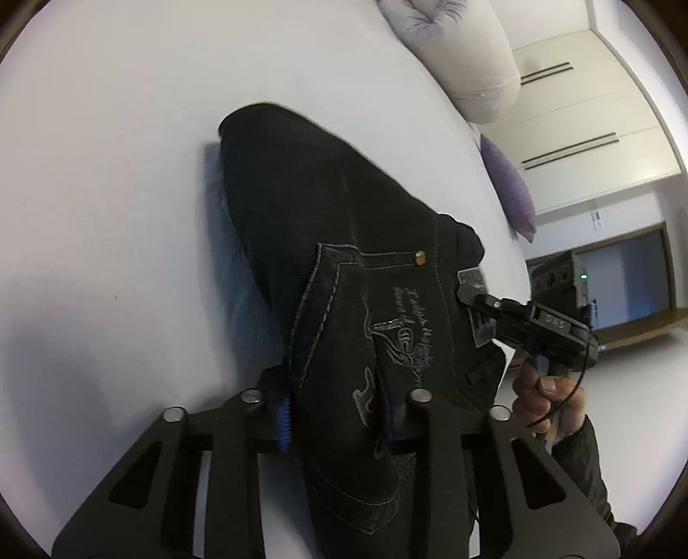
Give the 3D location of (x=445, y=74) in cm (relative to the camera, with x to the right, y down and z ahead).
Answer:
(37.3, -69.9, 65.7)

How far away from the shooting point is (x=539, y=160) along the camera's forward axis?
176.9cm

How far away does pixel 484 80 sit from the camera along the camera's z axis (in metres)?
0.622

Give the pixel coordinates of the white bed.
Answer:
(107, 172)

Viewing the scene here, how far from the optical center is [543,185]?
1.826 m

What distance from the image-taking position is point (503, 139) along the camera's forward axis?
75.83 inches

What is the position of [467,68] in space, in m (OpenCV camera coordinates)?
(0.433, -0.698, 0.595)

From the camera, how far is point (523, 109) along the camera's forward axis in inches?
65.20

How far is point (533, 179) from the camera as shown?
187.9cm

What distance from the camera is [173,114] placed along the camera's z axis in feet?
0.380

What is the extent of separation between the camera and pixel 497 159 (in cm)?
82.1
